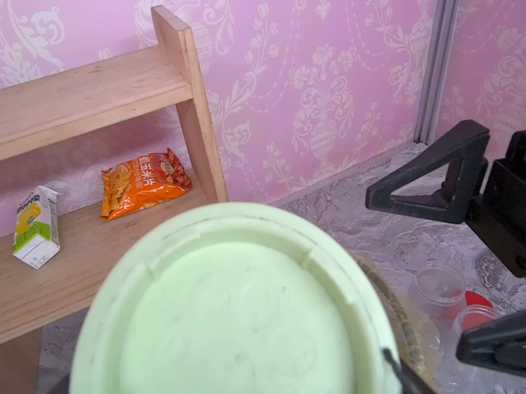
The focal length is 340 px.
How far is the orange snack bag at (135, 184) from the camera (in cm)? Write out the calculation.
Physical size ~ 13.5 cm
Edge pixels: (104, 196), (183, 168)
Size in the image = sqrt((183 - 104)**2 + (196 - 168)**2) = 84 px
Distance from the camera = focal length * physical size / size in the image = 340 * 13.5 / 84 = 54.6 cm
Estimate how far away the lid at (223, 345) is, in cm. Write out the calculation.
Physical size ~ 7.6 cm
Edge pixels: (77, 345), (395, 345)
Size in the image = 395 - 77 = 318 px
Distance from the camera = focal length * physical size / size in the image = 340 * 7.6 / 318 = 8.1 cm
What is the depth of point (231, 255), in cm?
9.5
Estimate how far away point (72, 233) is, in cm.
54.5
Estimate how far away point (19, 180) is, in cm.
60.6
